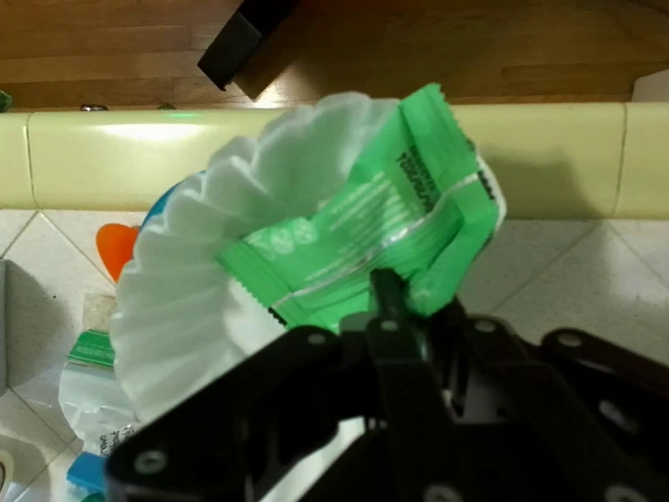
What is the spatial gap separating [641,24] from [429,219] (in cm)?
113.3

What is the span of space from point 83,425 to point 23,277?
113 millimetres

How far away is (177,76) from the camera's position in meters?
1.165

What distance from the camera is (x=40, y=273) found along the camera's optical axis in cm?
30.2

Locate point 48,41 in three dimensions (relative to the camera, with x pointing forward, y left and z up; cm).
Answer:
(118.7, 67.8, 49.7)

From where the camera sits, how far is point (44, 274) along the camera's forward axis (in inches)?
11.88

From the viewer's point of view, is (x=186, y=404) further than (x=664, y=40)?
No

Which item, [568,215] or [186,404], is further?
[568,215]

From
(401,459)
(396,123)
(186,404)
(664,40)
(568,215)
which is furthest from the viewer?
(664,40)

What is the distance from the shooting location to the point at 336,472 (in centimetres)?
8.4

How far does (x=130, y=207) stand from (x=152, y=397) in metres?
0.138

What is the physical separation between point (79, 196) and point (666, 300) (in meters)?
0.312

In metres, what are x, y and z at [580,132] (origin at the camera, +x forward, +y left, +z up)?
(0.243, -0.114, 0.055)

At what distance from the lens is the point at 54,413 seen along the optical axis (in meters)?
0.323

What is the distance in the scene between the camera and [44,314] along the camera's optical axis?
307 mm

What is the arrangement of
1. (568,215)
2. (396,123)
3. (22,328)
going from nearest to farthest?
(396,123), (568,215), (22,328)

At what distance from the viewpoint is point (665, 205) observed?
9.65 inches

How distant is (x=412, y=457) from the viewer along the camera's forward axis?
0.077 meters

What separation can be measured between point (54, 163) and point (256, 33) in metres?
0.831

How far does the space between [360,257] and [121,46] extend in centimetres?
121.2

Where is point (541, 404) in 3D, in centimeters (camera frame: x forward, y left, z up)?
(9.3, -3.7, -2.7)

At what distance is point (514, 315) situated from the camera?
0.268m

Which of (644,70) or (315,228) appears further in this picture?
(644,70)
